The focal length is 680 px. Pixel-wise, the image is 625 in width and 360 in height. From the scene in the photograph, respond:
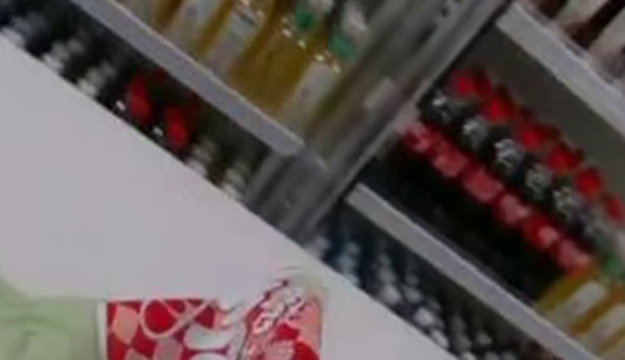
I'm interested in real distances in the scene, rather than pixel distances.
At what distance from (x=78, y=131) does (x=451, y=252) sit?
31.34 inches

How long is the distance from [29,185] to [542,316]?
1.038 meters

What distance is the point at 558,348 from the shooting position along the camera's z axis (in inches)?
48.97

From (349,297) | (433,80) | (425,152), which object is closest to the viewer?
(349,297)

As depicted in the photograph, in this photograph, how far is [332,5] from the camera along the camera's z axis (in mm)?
1068

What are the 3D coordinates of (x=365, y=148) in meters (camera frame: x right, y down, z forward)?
(0.075, -0.044, 1.009)

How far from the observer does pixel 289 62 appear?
1.084 metres

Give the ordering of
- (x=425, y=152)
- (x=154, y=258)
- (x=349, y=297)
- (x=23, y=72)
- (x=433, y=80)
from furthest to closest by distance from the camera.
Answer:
(x=425, y=152) > (x=433, y=80) > (x=349, y=297) > (x=23, y=72) > (x=154, y=258)

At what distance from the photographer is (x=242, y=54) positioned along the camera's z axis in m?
1.069

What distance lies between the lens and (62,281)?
36.5cm

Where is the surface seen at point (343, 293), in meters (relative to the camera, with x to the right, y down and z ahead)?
(0.026, 0.103, 0.604)

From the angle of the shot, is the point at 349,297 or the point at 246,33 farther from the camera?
the point at 246,33

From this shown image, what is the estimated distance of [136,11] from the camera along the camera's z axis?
104.1 cm

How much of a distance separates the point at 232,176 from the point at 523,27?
0.525 m

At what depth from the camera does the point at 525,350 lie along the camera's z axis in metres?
1.452

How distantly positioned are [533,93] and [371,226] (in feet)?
1.351

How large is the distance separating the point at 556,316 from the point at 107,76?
0.908 m

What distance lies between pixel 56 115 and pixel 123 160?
6.1 centimetres

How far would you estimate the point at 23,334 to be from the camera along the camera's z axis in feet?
1.027

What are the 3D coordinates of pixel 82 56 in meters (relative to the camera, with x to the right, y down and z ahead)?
(-0.402, -0.215, 1.170)

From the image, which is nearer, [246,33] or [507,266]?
[246,33]

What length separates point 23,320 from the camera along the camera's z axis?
0.320 meters

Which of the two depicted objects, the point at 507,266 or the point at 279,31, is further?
the point at 507,266
